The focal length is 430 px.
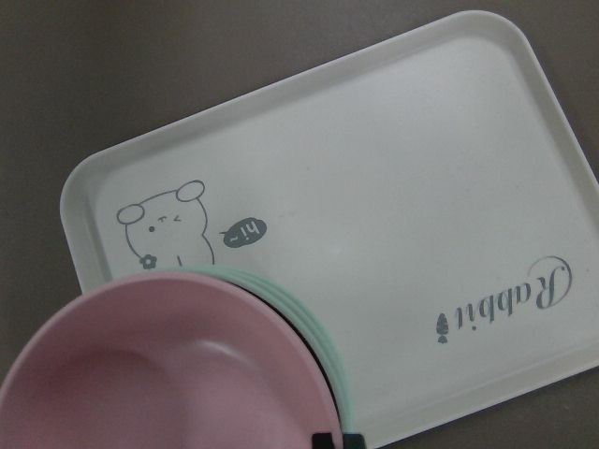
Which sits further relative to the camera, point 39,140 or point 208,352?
point 39,140

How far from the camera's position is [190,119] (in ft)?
0.910

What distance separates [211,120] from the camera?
0.915ft

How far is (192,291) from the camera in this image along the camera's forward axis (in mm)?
191

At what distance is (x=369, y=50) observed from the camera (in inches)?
10.87

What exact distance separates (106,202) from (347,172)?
0.515 ft

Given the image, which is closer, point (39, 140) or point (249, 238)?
point (249, 238)

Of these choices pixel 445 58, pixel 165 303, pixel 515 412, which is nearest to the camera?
pixel 165 303

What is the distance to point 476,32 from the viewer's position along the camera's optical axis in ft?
0.901

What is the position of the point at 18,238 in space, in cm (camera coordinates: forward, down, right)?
(28.5, 1.0, -18.6)

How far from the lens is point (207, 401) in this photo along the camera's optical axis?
0.685 feet

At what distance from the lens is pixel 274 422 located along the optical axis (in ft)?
0.668

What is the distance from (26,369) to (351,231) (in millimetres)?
178

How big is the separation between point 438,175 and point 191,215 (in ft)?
0.514

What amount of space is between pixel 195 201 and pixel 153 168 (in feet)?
0.118

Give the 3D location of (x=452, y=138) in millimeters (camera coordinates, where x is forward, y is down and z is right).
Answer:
(269, -52, 94)

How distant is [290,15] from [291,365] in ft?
0.734

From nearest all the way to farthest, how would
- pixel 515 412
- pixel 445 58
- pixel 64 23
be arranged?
pixel 515 412 → pixel 445 58 → pixel 64 23

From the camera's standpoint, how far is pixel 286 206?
0.272 metres

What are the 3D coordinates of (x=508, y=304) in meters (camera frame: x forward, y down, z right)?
(0.254, 0.048, 0.122)

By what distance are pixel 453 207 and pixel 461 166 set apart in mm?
26

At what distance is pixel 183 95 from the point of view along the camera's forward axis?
287mm

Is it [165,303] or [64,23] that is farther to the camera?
[64,23]
